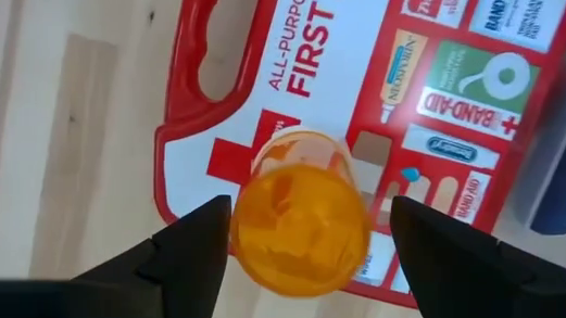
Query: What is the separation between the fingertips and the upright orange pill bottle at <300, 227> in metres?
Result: 0.016 meters.
